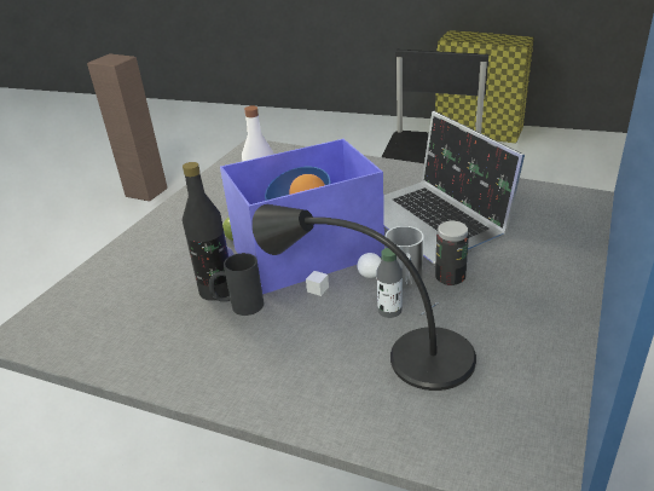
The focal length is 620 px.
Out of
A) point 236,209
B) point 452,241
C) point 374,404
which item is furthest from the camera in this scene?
point 236,209

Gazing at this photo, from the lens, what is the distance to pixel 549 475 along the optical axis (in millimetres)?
921

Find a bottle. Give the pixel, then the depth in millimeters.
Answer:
(389,286), 1216 millimeters

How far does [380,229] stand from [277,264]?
24.9 centimetres

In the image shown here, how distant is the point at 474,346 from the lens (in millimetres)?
1172

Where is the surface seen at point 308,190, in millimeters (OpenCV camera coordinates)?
(-36, -113, 1278)

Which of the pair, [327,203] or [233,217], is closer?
[327,203]

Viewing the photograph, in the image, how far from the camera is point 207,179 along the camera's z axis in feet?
6.01

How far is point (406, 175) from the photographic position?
70.09 inches

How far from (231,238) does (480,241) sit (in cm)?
60.0

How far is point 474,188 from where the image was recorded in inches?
60.50

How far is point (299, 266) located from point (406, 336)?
30.8cm

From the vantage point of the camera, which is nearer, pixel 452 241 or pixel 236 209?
pixel 452 241

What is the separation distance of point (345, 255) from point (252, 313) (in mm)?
249

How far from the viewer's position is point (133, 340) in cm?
126.5

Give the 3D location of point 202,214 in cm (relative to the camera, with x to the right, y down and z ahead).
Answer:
(-24.3, -6.0, 124.7)

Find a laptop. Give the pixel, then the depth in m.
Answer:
[458,186], 1.588 m

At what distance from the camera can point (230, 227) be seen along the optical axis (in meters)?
1.51

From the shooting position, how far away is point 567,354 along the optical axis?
1.13 meters

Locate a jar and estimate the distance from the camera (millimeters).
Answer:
[451,253], 1283 millimeters
